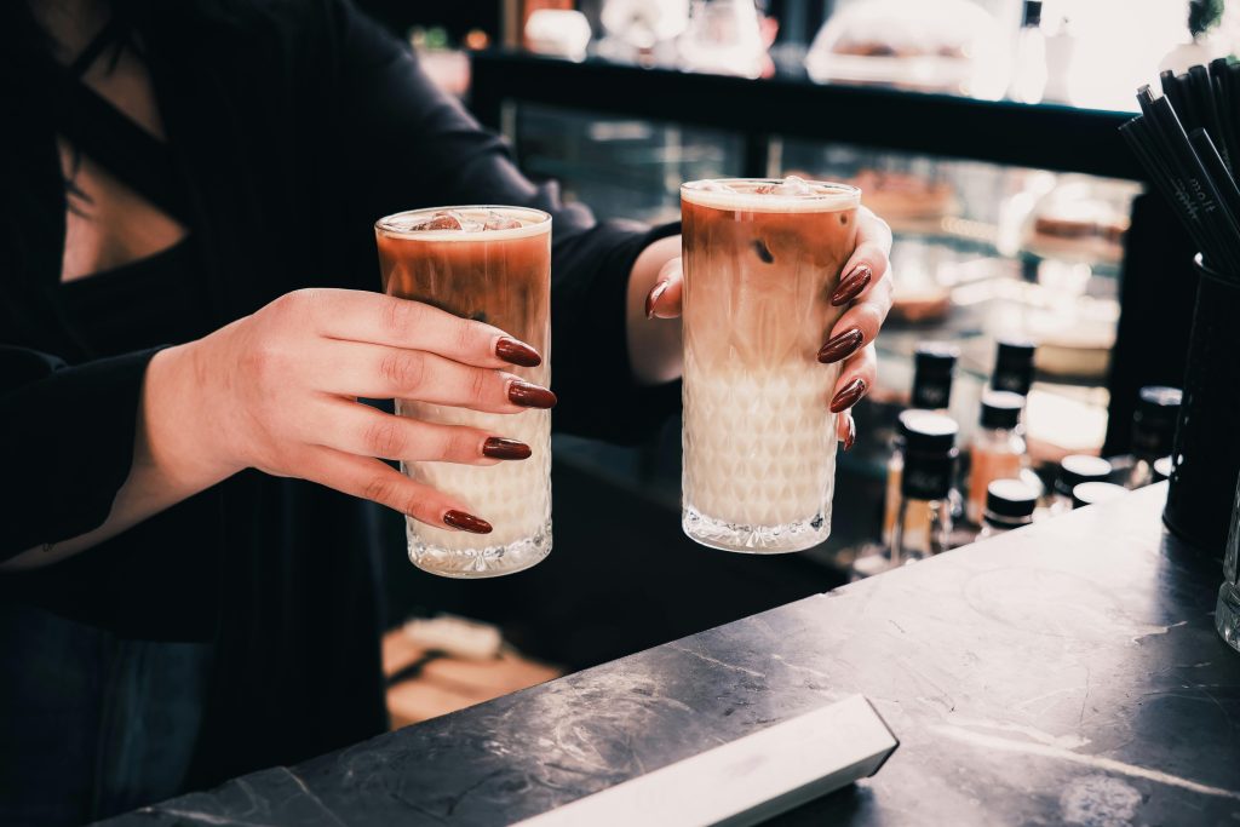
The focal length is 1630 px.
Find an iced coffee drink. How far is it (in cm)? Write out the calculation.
Pixel: (759, 360)
Edge pixels: (756, 550), (767, 182)
Size in pixels = √((767 − 756)² + (550 − 182)²) = 368 px
Real size ≈ 15.2 cm
Distance = focal length × real size / size in pixels = 1630 × 15.2 / 368 = 67.3 cm
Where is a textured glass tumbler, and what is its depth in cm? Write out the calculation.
Pixel: (520, 314)
Edge pixels: (471, 206), (494, 574)
Size in pixels = √((494 − 471)² + (574 − 206)²) = 369 px
Real size ≈ 15.1 cm
Distance = focal length × real size / size in pixels = 1630 × 15.1 / 369 = 66.7 cm
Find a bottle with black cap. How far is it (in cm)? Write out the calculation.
Pixel: (920, 400)
Edge pixels: (883, 540), (942, 343)
Size in pixels = √((942 − 883)² + (540 − 343)²) = 206 px
Real size ≈ 12.9 cm
Distance = focal length × real size / size in pixels = 1630 × 12.9 / 206 = 102.1 cm
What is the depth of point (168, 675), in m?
0.94
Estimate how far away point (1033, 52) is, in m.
1.20
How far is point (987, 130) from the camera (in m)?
1.10
